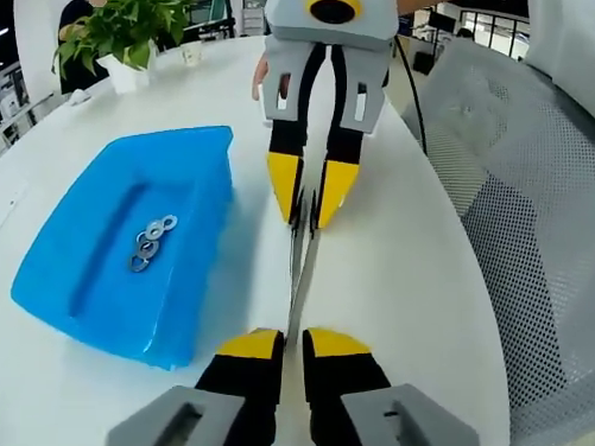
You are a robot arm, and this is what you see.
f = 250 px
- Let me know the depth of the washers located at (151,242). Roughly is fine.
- 6 in or so.
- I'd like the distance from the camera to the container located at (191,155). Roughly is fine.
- The depth is 7 in.
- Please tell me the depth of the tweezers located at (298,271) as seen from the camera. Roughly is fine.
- It's 6 in away.
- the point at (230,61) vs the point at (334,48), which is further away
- Farther: the point at (230,61)
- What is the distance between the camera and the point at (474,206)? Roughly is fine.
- Approximately 9 in.
